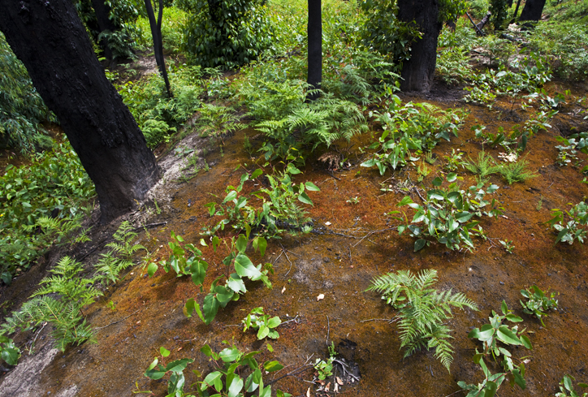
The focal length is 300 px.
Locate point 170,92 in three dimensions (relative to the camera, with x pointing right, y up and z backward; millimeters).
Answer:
(-2118, 1853, -5429)

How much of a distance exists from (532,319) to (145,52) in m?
11.7

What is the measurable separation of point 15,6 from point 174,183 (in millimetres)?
1991

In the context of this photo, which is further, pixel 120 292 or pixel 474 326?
pixel 120 292

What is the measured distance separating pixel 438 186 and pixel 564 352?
152 cm

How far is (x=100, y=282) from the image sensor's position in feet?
9.36

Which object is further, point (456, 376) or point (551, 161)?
point (551, 161)

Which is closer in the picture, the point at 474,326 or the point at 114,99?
the point at 474,326

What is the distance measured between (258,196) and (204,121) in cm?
228

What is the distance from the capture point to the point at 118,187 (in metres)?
3.55

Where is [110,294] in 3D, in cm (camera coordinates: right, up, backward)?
(-153, -81, -268)

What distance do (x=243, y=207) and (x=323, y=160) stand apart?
1.15m

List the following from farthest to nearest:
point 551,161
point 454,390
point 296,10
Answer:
1. point 296,10
2. point 551,161
3. point 454,390

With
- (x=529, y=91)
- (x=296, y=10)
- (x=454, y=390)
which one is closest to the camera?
(x=454, y=390)

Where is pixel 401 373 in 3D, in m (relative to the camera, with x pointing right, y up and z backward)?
(0.64, -1.03, -1.69)

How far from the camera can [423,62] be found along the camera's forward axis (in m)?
4.69

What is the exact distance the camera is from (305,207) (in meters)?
2.99

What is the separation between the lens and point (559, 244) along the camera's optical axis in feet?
7.49

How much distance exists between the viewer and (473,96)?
177 inches

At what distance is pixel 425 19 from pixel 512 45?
246 centimetres

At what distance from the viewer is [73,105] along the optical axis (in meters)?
3.11

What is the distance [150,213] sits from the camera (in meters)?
3.46

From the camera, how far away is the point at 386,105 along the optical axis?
3972mm
